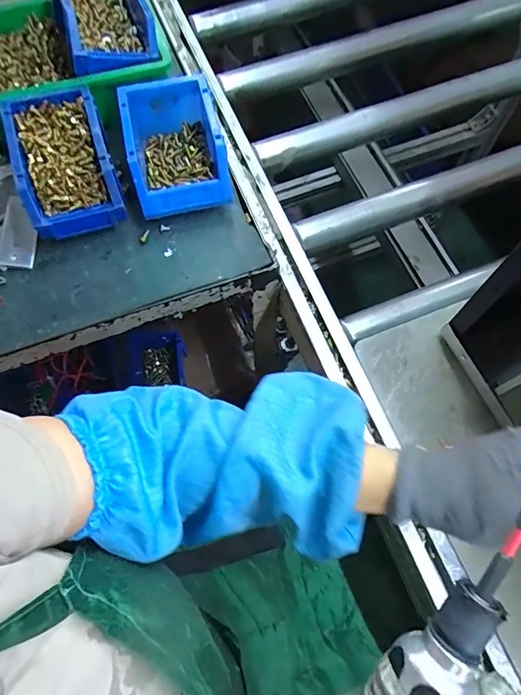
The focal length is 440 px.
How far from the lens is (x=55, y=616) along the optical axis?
0.655 ft

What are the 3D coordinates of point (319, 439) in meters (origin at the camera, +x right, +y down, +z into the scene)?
(0.039, 0.060, 0.290)

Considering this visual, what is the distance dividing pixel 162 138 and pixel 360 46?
0.430 metres

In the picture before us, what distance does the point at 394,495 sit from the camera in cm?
28.1

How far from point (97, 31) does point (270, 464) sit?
23.76 inches

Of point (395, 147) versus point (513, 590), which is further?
point (395, 147)

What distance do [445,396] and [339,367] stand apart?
0.117 metres

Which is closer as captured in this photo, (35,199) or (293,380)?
(293,380)

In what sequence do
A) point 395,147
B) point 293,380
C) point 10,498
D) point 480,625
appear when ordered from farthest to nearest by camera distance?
point 395,147 → point 293,380 → point 10,498 → point 480,625

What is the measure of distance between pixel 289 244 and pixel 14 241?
33.2cm

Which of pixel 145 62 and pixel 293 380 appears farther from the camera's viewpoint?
pixel 145 62

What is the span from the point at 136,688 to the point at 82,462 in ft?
0.380

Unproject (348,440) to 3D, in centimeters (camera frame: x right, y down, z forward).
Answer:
(5.6, 5.9, 28.2)

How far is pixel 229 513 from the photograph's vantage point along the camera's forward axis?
296 millimetres

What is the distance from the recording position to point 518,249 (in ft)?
1.124

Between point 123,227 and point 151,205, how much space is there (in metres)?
0.043

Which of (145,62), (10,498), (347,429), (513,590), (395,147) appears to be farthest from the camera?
(395,147)

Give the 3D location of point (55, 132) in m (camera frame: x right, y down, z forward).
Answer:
(-0.236, -0.248, 0.507)

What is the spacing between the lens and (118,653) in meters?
0.215

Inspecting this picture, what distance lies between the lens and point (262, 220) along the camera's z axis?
56.4cm

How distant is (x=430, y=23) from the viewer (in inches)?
29.52

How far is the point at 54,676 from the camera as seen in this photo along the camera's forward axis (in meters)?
0.187

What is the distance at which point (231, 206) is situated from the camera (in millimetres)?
536
